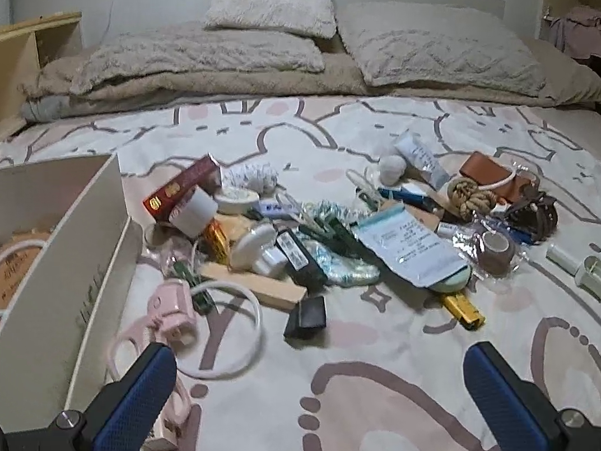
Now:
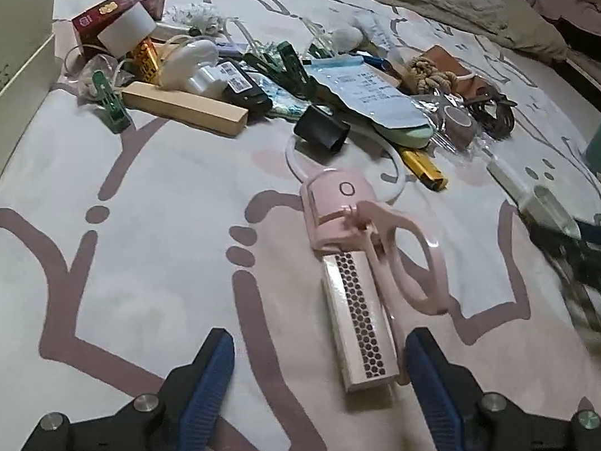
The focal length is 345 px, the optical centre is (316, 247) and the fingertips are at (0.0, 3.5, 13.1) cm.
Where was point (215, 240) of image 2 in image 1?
[289, 409]
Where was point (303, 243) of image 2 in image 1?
[355, 406]
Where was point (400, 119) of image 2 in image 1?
[439, 270]
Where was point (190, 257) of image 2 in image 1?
[270, 423]
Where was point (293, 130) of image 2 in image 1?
[346, 302]
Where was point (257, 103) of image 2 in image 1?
[315, 279]
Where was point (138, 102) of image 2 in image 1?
[216, 284]
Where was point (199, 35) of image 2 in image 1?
[258, 199]
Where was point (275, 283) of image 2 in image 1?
[334, 441]
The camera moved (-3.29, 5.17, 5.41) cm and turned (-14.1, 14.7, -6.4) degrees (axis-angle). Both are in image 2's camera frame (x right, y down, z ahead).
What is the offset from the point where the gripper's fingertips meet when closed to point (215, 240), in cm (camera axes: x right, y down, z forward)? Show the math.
In image 1: (289, 409)
Lens distortion: too large to triangulate
Estimated depth ≈ 15.9 cm
Right of the camera = (x − centre x) × depth ÷ focal length = (215 − 316) × 15.9 ÷ 345 = -4.7 cm
Down from the camera = (y − centre y) × depth ÷ focal length = (240 − 247) × 15.9 ÷ 345 = -0.3 cm
Offset = (right, down, depth) − fingertips = (-4.7, -0.3, 15.9) − (0.0, 3.5, 13.1) = (-4.7, -3.8, 2.8) cm
If I closed now, would that point be between the fingertips? no
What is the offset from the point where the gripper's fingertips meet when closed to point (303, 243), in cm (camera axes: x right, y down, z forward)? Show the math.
In image 1: (355, 406)
Lens distortion: too large to triangulate
Estimated depth ≈ 17.2 cm
Right of the camera = (x − centre x) × depth ÷ focal length = (303 − 316) × 17.2 ÷ 345 = -0.6 cm
Down from the camera = (y − centre y) × depth ÷ focal length = (243 − 247) × 17.2 ÷ 345 = -0.2 cm
Offset = (right, down, depth) − fingertips = (-0.6, -0.2, 17.2) − (0.0, 3.5, 13.1) = (-0.6, -3.7, 4.1) cm
If I closed now, would that point be between the fingertips? no
